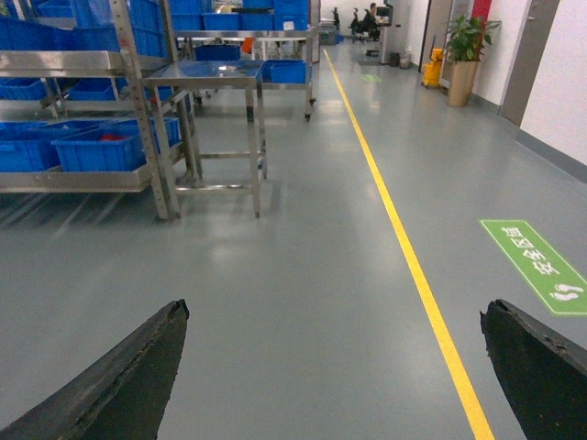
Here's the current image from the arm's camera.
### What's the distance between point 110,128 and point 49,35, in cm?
53.2 cm

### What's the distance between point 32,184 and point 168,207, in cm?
65.9 cm

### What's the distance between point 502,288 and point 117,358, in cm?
182.6 cm

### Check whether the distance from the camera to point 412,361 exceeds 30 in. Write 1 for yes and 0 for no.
1

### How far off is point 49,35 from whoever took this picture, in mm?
1934 mm

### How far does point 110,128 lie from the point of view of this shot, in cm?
219.5 cm

